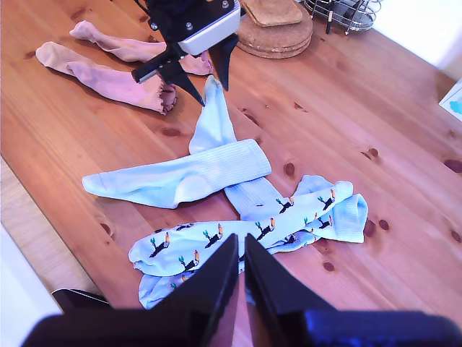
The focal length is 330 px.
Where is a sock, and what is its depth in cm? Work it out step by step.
Position in the image: (114, 84)
Edge pixels: (36, 56), (175, 101)
Size in pixels = √((175 - 36)² + (101 - 56)²) = 146 px
Actual size ≈ 24.1 cm
Depth = focal length × actual size / size in pixels = 330 × 24.1 / 146 = 54.5 cm
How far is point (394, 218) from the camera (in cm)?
46.2
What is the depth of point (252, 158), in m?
0.454
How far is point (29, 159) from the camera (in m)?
0.439
